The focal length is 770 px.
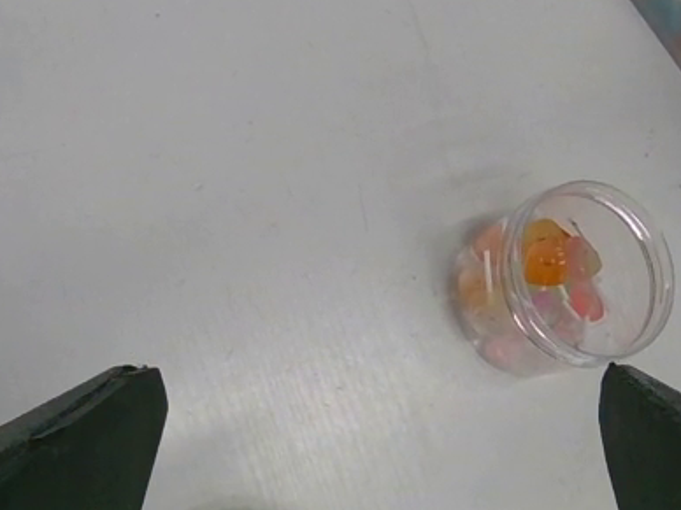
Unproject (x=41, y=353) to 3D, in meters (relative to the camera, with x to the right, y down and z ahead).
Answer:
(-0.117, 0.039, 0.303)

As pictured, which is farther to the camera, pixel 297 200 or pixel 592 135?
pixel 592 135

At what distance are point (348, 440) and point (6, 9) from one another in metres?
0.235

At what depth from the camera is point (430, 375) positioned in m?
0.352

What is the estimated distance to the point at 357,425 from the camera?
1.100 ft

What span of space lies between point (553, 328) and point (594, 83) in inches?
6.32

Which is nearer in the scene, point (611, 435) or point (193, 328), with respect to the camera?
point (611, 435)

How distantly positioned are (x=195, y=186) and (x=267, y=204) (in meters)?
0.032

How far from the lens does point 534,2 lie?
0.425 m

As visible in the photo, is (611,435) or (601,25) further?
(601,25)

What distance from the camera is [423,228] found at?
0.369m

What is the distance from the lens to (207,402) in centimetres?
31.8

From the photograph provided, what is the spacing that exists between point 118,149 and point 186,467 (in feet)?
0.449

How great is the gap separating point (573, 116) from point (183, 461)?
0.271m

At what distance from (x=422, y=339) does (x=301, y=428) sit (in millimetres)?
71

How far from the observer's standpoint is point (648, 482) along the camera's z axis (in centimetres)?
11.7

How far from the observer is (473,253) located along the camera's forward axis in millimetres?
362

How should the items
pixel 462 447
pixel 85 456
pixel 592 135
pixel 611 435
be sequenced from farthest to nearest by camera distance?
pixel 592 135, pixel 462 447, pixel 611 435, pixel 85 456

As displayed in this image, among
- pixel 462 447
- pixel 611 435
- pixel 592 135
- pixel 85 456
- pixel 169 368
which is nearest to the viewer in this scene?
pixel 85 456

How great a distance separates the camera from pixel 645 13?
1.470ft

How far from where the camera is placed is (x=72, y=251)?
12.47 inches

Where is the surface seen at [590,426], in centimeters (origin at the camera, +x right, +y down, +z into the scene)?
(12.6, 8.6, 37.2)

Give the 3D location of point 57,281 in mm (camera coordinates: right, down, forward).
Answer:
(-113, 11, 312)
